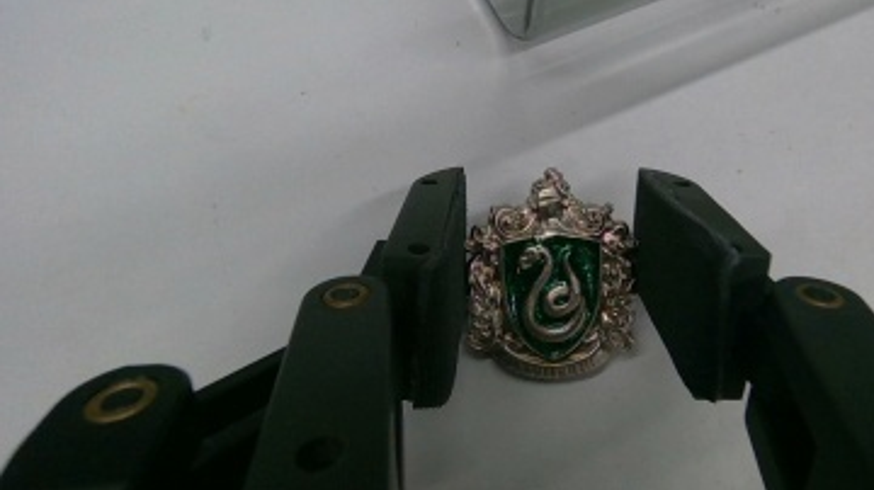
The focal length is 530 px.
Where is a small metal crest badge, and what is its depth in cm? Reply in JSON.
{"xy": [547, 265], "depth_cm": 9.0}
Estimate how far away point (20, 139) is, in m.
0.11
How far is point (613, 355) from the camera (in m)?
0.10
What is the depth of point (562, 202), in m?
0.10
